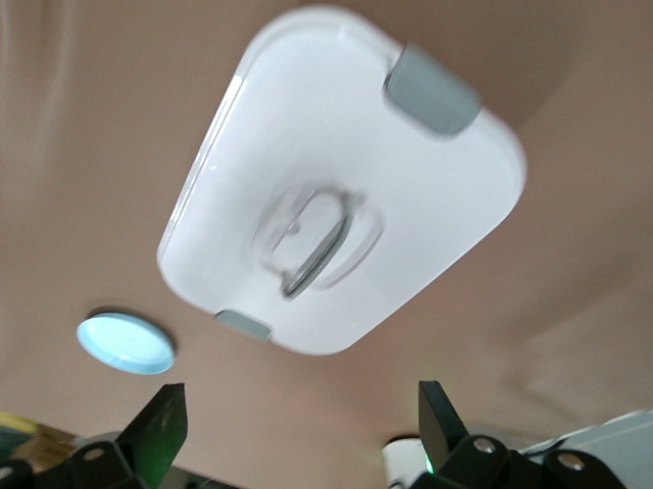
**From this vantage point, how far off is pixel (159, 300)?**
approx. 687 mm

**From this vantage point, how far off is pixel (630, 378)?**
approx. 697 mm

**From this vantage point, how far off is pixel (479, 315)?**
approx. 626 mm

**From this vantage point, how far off is pixel (118, 276)?**
approx. 658 mm

**From this vantage point, how far off is pixel (491, 420)?**
approx. 839 mm

**From this vantage point, how far off is pixel (52, 128)?**
approx. 487 mm

